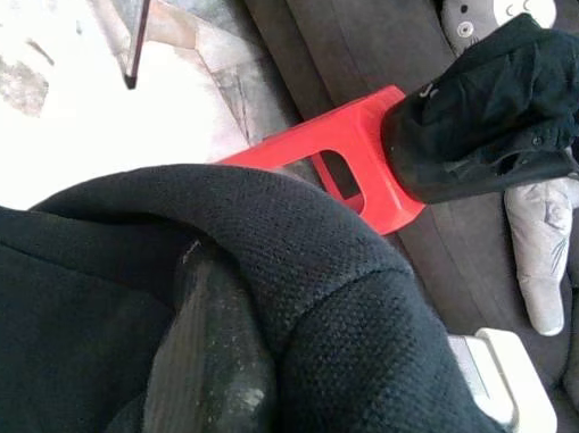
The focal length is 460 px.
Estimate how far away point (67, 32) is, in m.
0.971
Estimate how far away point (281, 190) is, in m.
0.072
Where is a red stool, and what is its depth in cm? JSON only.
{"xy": [347, 132], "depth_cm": 89.1}
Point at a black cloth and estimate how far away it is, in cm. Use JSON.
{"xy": [10, 331], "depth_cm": 12.3}
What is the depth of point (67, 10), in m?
0.983
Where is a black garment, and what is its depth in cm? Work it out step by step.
Position in the image: (493, 126)
Edge pixels: (476, 45), (502, 190)
Size in the image = √((502 − 476)² + (190 − 45)²) = 147 px
Real size ≈ 24.4 cm
Depth = focal length × real size / size in the image = 460 × 24.4 / 147 = 76.4 cm
